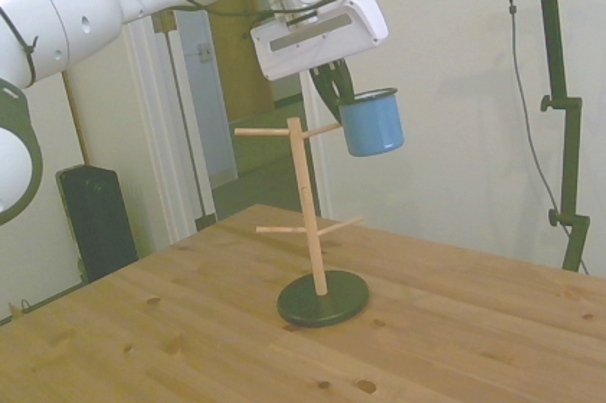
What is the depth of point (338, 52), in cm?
76.1
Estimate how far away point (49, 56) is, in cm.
50.4
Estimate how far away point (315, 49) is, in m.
0.776
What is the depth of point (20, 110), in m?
0.455
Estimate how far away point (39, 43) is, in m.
0.489
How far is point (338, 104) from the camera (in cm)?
80.0
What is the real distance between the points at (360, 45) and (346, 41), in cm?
2.1
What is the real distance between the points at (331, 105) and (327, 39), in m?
0.097
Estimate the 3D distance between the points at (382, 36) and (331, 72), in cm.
9.1
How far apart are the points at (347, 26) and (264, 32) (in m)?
0.135
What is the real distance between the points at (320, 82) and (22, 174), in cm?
43.8
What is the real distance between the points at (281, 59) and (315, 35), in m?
0.071
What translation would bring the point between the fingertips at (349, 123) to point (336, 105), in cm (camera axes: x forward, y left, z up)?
-1.4, 1.8, 2.4
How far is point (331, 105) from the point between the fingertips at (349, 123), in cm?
3.6
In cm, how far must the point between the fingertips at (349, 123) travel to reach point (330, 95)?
4.9
